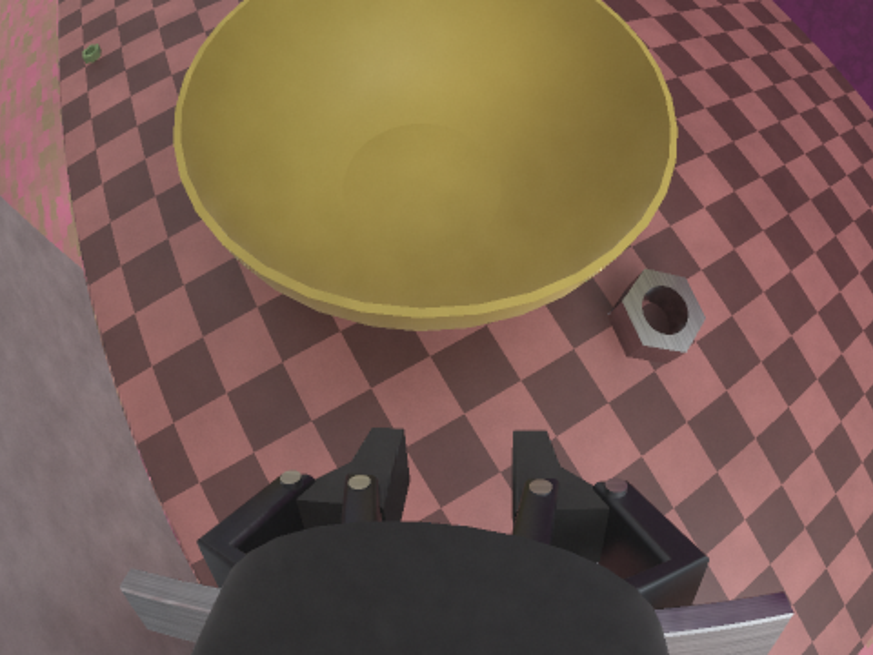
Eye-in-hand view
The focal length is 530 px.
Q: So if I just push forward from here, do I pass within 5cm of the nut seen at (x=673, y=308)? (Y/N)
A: N
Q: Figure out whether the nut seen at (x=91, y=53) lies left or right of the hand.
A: left
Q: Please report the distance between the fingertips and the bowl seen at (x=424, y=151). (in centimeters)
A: 18.7cm
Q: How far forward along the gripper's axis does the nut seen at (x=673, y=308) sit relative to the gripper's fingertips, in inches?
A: 5.2in
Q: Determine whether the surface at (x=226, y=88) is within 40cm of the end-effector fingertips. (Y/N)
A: Y
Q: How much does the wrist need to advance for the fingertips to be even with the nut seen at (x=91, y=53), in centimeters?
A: 20.3cm
